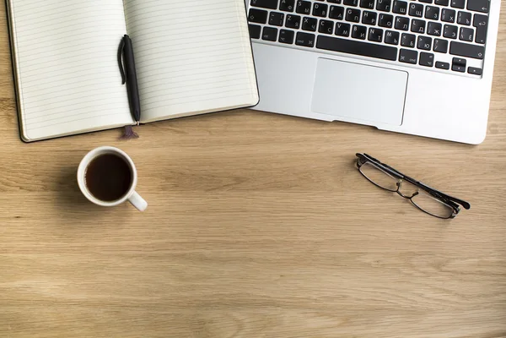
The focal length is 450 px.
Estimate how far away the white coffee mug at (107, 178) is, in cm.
67.7
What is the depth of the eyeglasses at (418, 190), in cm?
75.3
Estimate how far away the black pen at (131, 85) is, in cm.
69.3
